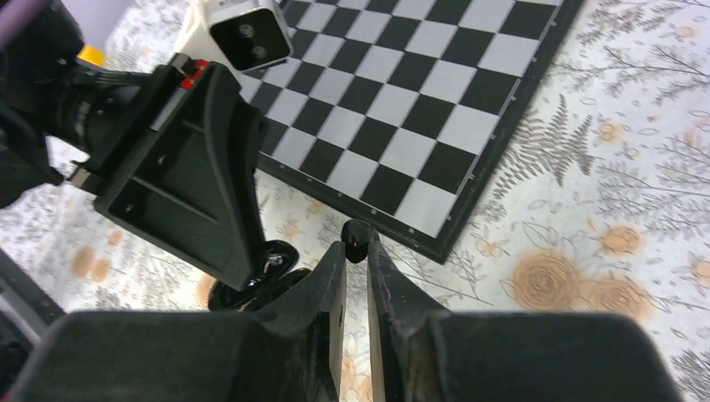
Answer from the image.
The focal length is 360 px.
Prompt: Any idea how far pixel 226,289 is from pixel 127,59 in inches? Leave out the unit.
Response: 21.7

Prompt: please estimate depth for pixel 454,240
I need it in inches. Leave out the unit.
Response: 10.2

Prompt: Which is closer to the camera if you compare pixel 127,59 and pixel 504,188?
Response: pixel 504,188

Prompt: quick q: pixel 145,162 under 20 inches from the cam? (Y/N)
Response: Y

Prompt: Tell me which of pixel 226,289 and pixel 407,79 is more distant from the lens.
Response: pixel 407,79

